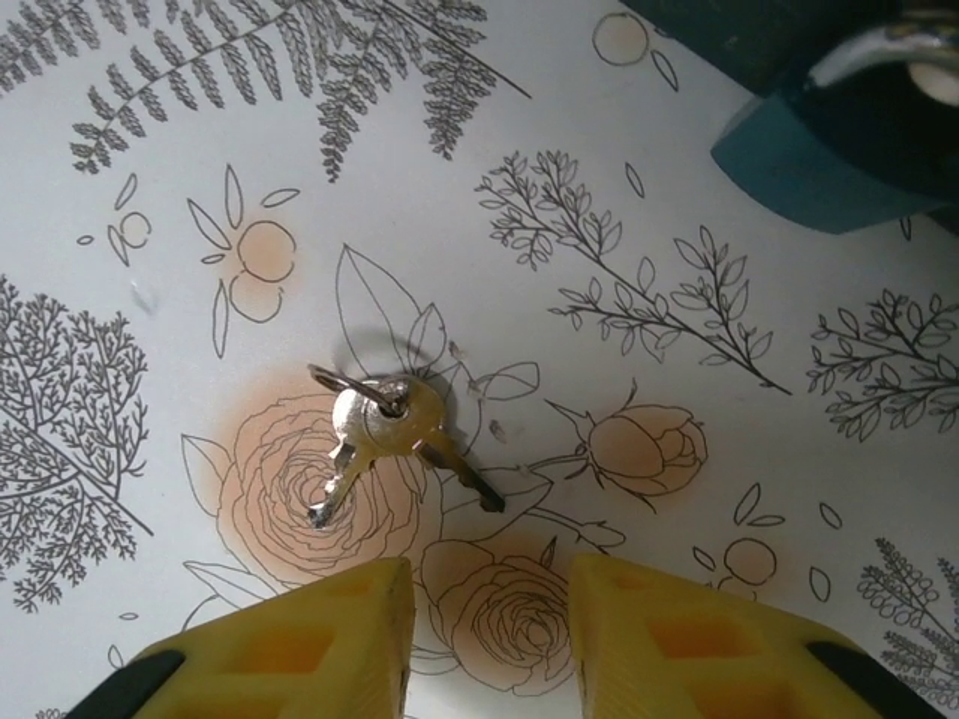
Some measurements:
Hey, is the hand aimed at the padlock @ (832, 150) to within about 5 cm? no
